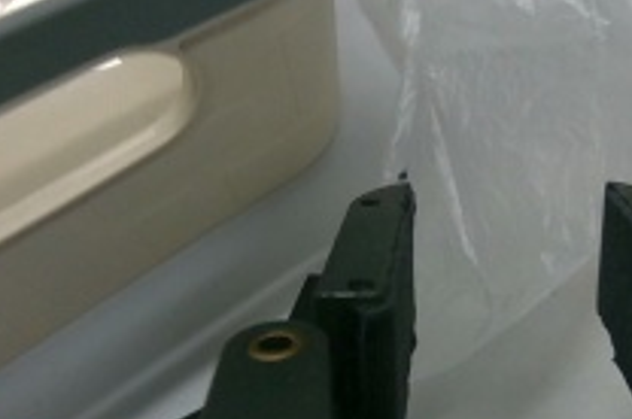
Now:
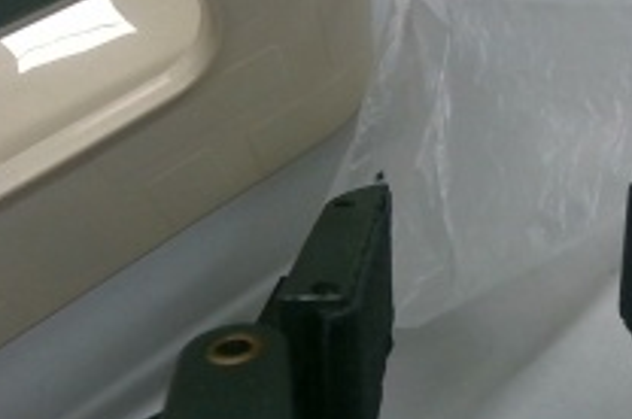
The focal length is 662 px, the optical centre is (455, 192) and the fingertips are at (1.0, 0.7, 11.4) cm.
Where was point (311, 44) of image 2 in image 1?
[283, 95]
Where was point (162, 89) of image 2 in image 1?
[148, 141]
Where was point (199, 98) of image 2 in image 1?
[182, 146]
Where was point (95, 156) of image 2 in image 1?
[90, 199]
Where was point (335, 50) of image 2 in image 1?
[306, 98]
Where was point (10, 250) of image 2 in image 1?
[13, 282]
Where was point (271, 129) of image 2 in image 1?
[248, 168]
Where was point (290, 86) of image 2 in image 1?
[264, 131]
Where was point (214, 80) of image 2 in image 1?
[195, 131]
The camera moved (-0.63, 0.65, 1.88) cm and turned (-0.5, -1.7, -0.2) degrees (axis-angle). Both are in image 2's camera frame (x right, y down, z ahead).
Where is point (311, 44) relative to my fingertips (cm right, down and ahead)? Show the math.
In image 1: (283, 95)
Lens distortion: small
Without the rotation = (283, 95) rotated by (0.5, 1.7, 0.2) degrees = (304, 89)
Parallax in y = 89 - 44 = 45 px
Pixels from centre = 89 - 192 = -103 px
Depth = (focal length * move down - pixels from centre * move ahead) / parallax = (662 * 0.65 - (-103) * 1.88) / 45 = (430.3 - (-193.64)) / 45 = 623.94 / 45 = 13.9 cm
Right of the camera = (x - centre x) * depth / focal length = (311 - 455) * 13.9 / 662 = -3.0 cm
Down from the camera = (y - centre y) * depth / focal length = (44 - 192) * 13.9 / 662 = -3.1 cm
Offset = (right, down, depth) - fingertips = (-3.0, -3.1, 13.9) - (1.0, 0.7, 11.4) = (-4.0, -3.8, 2.5) cm
Between the fingers? no
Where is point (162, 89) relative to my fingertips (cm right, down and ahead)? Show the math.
In image 1: (148, 141)
Lens distortion: small
Without the rotation = (148, 141) rotated by (0.5, 1.7, 0.2) degrees = (172, 135)
Parallax in y = 135 - 89 = 46 px
Pixels from centre = 135 - 192 = -57 px
Depth = (focal length * move down - pixels from centre * move ahead) / parallax = (662 * 0.65 - (-57) * 1.88) / 46 = (430.3 - (-107.16)) / 46 = 537.46 / 46 = 11.7 cm
Right of the camera = (x - centre x) * depth / focal length = (162 - 455) * 11.7 / 662 = -5.2 cm
Down from the camera = (y - centre y) * depth / focal length = (89 - 192) * 11.7 / 662 = -1.8 cm
Offset = (right, down, depth) - fingertips = (-5.2, -1.8, 11.7) - (1.0, 0.7, 11.4) = (-6.2, -2.5, 0.3) cm
Between the fingers? no
